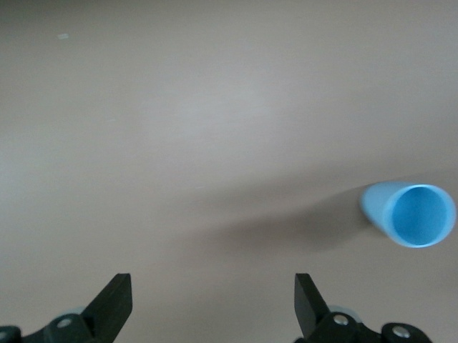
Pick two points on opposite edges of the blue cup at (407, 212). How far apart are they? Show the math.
Real size ≈ 7.7 cm
Endpoints: (404, 245), (410, 183)
Size in the image = √((410 - 404)² + (245 - 183)²) = 62 px
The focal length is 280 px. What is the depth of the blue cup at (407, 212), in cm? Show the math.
Depth = focal length × real size / size in the image = 280 × 7.7 / 62 = 34.8 cm
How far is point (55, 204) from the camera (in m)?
0.451
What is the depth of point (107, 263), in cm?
45.6
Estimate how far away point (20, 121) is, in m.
0.438
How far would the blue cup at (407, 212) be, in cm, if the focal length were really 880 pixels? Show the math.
Depth = focal length × real size / size in the image = 880 × 7.7 / 62 = 109.3 cm
